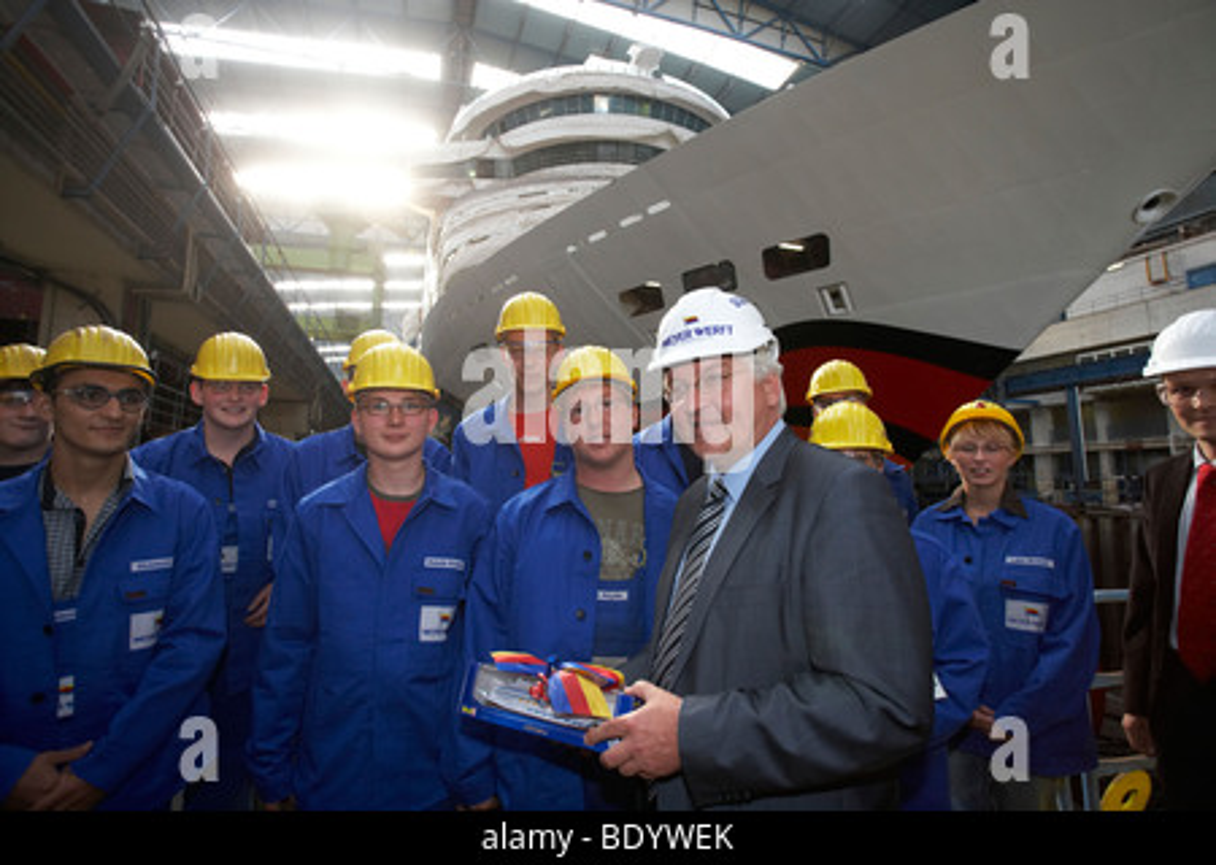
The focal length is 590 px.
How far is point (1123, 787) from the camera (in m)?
3.078
